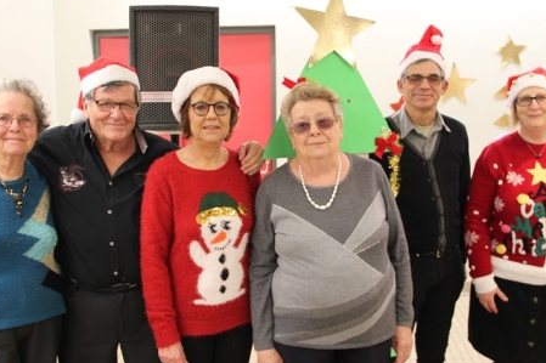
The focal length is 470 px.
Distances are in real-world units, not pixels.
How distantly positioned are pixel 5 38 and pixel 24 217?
88.8 inches

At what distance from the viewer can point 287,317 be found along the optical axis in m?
1.35

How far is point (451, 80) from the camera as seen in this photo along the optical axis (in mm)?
3610

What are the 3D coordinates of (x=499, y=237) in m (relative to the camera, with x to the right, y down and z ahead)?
(0.84, 0.21, 1.79)

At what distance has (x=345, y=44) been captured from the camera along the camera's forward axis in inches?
72.0

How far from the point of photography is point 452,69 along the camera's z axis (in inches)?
142

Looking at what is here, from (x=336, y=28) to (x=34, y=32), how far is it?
260 centimetres

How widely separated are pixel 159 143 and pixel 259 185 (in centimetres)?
41

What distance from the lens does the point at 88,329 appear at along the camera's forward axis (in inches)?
58.2

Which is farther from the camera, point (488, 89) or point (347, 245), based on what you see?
point (488, 89)

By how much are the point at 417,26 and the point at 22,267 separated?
126 inches

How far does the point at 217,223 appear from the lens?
1367 mm

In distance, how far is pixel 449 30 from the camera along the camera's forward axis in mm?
3578

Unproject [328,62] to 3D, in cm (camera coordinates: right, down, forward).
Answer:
(21, -45, 176)

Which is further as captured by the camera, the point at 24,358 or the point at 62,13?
the point at 62,13

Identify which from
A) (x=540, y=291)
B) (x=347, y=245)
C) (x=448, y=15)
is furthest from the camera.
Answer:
(x=448, y=15)

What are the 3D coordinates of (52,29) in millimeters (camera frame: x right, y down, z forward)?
(-1752, -1209, 3675)

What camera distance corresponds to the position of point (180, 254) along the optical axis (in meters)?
1.36

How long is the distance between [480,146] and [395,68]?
899 millimetres

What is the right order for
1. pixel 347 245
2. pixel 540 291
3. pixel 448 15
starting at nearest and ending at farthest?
pixel 347 245 < pixel 540 291 < pixel 448 15

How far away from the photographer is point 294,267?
134 centimetres

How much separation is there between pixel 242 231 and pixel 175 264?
0.22 meters
